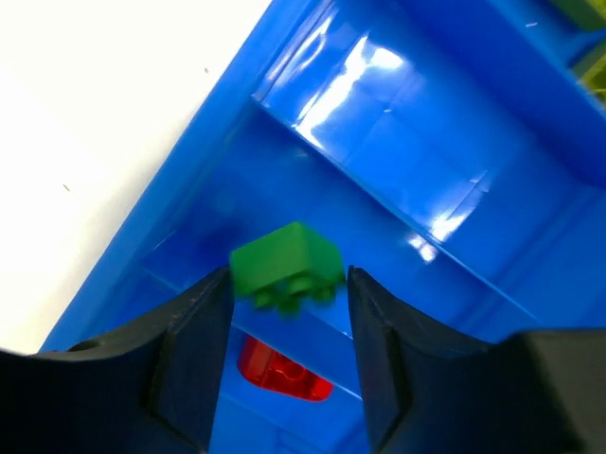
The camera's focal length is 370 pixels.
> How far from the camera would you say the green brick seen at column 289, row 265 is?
about 13 cm
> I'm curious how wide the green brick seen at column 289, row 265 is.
about 4 cm
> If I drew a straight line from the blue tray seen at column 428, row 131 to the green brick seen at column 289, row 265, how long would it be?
about 12 cm
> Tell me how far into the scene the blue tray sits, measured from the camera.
about 20 cm
